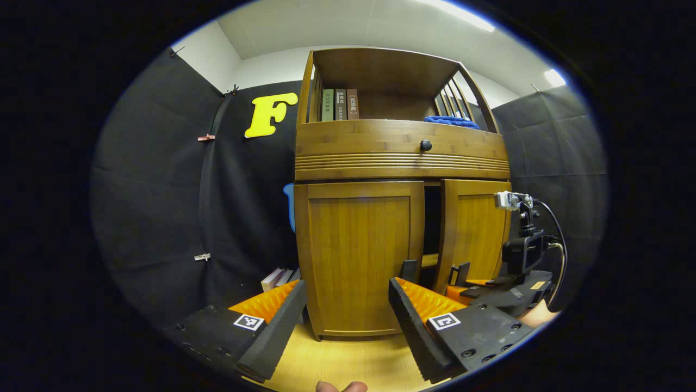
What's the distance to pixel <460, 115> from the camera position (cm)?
51.5 cm
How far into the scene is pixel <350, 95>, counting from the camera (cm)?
58.5 cm
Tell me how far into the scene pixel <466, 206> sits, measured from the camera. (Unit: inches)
13.1 in
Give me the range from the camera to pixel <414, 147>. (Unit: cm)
34.9 cm
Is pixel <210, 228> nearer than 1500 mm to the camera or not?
yes
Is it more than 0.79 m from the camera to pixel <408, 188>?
no
